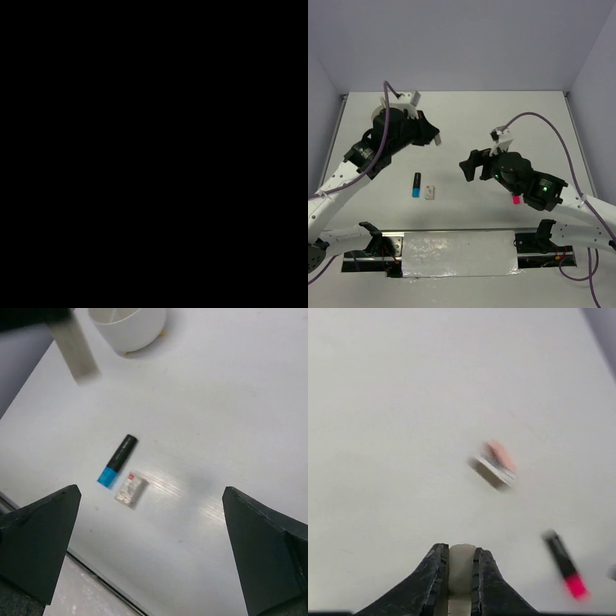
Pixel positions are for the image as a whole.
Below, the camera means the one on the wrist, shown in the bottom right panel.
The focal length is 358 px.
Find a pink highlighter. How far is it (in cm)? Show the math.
Pixel: (564, 565)
Endpoints: (547, 531), (581, 599)
Apparent size = √((581 - 547)² + (599 - 531)²) = 76 px
Real size ≈ 11.3 cm
Depth = focal length · real size / apparent size = 358 · 11.3 / 76 = 53.2 cm
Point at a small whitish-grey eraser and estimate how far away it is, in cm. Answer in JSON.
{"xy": [461, 567], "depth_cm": 13.8}
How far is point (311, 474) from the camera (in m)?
0.42
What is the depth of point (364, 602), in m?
0.41
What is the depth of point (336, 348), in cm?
47.0
